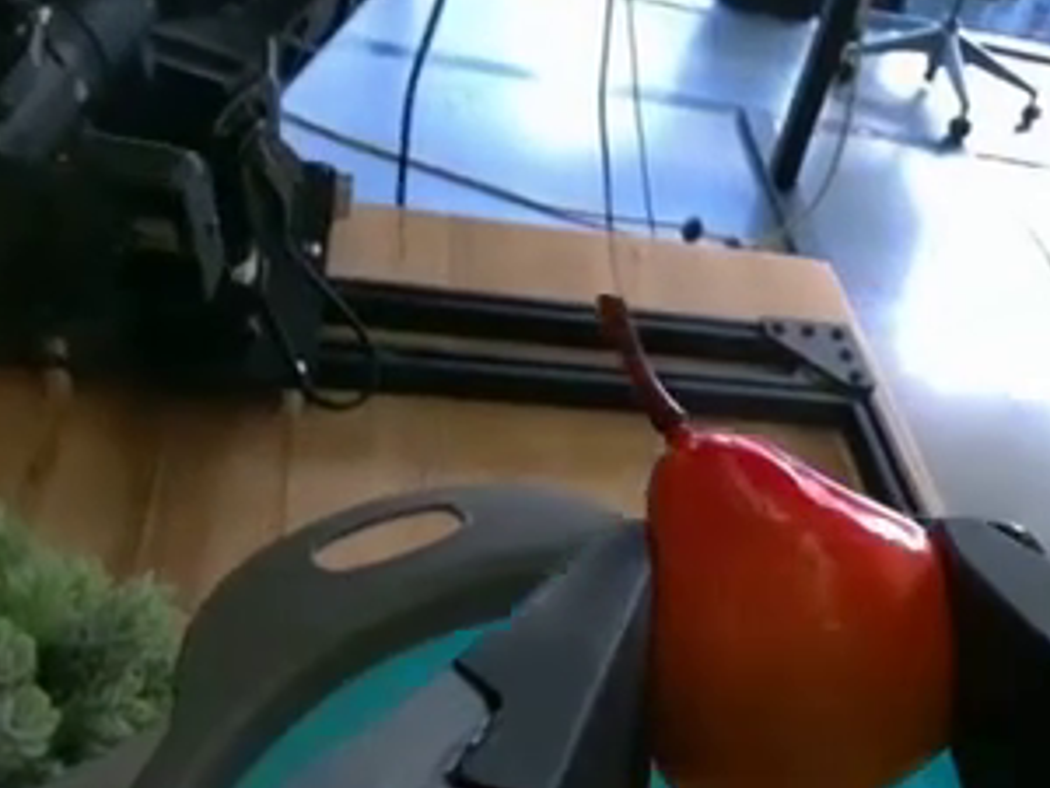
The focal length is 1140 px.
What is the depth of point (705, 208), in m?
2.67
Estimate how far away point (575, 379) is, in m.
0.62
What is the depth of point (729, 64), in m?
3.37
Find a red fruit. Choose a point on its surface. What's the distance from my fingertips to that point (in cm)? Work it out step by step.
Where the fingertips would meet: at (808, 560), depth ~ 10.9 cm
Red fruit: at (778, 607), depth ~ 9.0 cm
Forward = object depth - fingertip depth = 9.0 - 10.9 = -1.9 cm
Right of the fingertips ~ -0.4 cm
Down from the fingertips ~ 0.0 cm
Distance = sqrt(forward**2 + right**2 + down**2) = sqrt((-1.9)**2 + (-0.4)**2 + 0.0**2) = 1.9 cm
